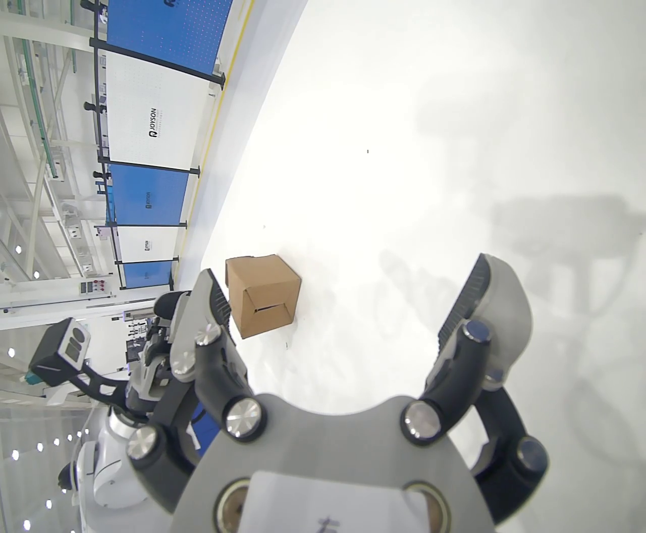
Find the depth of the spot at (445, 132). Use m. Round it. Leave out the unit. 0.19
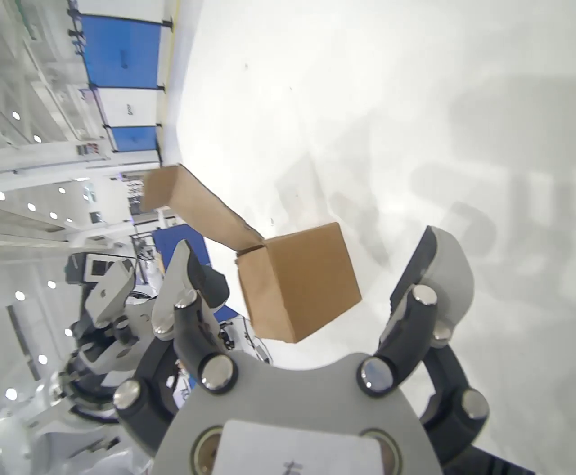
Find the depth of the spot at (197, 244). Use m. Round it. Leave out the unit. 1.28
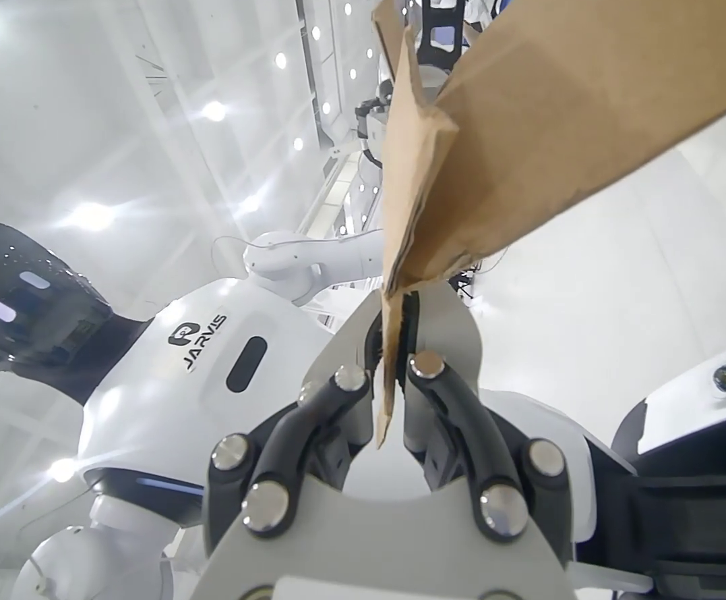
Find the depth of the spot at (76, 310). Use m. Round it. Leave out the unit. 0.42
